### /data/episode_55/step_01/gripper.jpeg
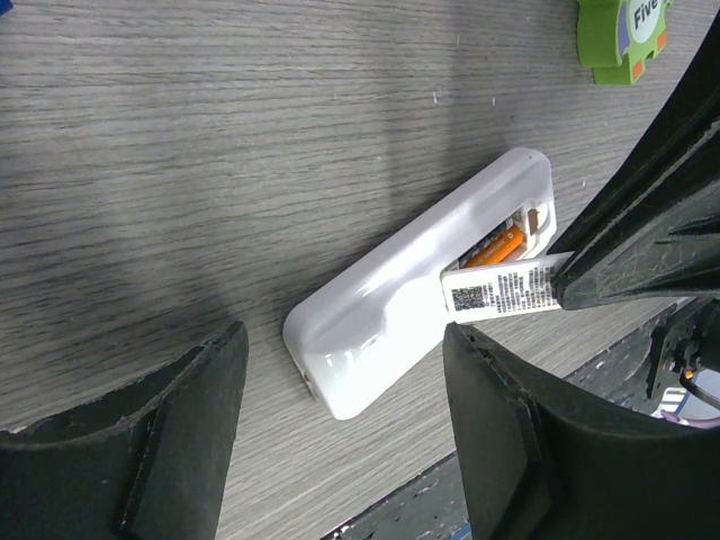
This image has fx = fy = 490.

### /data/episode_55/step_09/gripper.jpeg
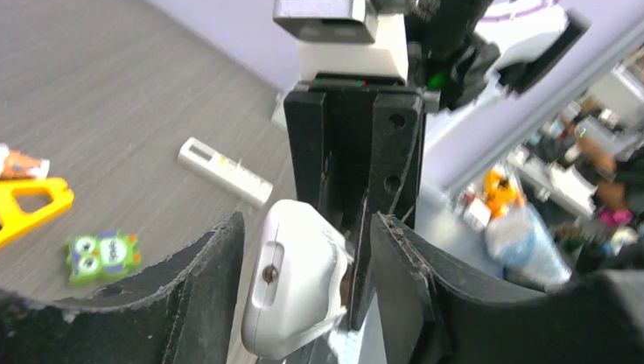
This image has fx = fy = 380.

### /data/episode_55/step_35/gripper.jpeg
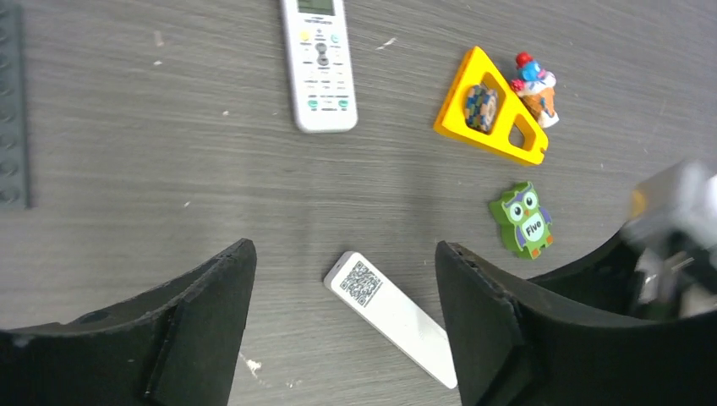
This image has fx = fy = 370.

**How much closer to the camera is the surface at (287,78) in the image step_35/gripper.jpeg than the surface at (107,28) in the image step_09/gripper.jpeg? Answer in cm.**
37.5 centimetres.

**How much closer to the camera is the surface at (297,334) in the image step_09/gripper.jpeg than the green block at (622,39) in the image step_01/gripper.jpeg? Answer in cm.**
9.9 centimetres.

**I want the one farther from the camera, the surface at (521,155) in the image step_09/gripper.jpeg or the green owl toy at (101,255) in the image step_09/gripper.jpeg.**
The surface at (521,155) in the image step_09/gripper.jpeg.

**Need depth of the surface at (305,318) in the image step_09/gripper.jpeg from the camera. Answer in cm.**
11.5 centimetres.

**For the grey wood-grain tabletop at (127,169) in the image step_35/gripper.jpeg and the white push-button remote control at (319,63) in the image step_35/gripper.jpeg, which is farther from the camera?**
The white push-button remote control.

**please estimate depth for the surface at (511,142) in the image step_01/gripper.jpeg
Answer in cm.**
21.2 centimetres.

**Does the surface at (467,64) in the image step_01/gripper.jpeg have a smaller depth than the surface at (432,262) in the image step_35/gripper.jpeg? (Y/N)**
Y.

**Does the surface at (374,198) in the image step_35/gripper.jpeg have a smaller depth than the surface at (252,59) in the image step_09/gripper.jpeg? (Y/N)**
Y.

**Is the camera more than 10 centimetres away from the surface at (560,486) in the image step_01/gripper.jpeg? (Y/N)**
N.

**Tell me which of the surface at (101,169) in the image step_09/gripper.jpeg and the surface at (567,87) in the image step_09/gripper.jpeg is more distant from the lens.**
The surface at (567,87) in the image step_09/gripper.jpeg.

